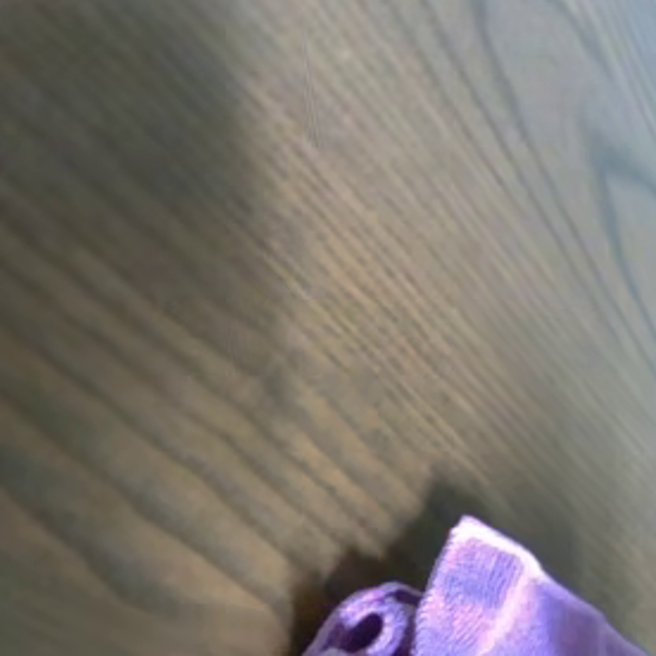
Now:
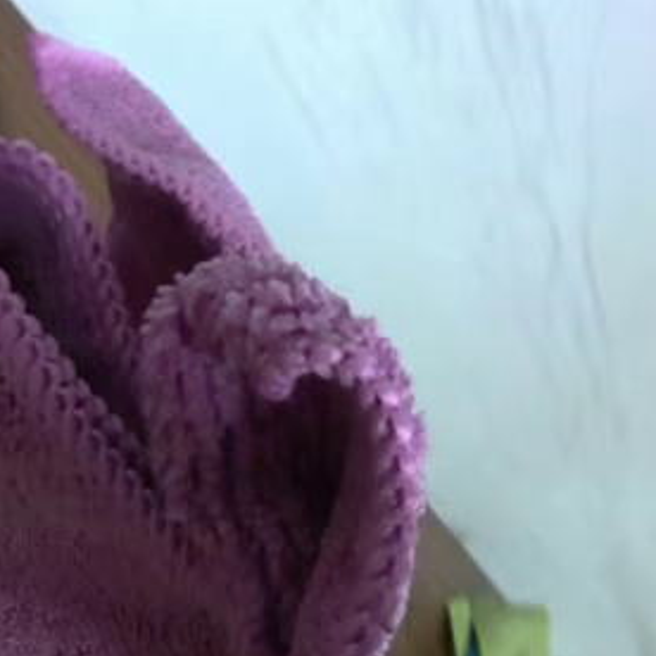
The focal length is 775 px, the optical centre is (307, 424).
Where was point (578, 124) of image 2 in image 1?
out of view
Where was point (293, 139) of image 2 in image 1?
out of view
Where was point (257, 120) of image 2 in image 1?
out of view
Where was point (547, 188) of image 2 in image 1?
out of view
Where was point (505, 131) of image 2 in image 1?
out of view
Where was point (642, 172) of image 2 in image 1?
out of view
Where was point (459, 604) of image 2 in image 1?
out of view
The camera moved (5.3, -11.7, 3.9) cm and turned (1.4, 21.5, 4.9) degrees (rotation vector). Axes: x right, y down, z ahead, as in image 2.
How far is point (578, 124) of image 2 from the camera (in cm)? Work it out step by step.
In image 1: out of view, so can't triangulate
Depth ≈ 31.9 cm
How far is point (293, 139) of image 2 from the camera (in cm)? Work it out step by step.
In image 1: out of view, so can't triangulate
Depth ≈ 34.5 cm
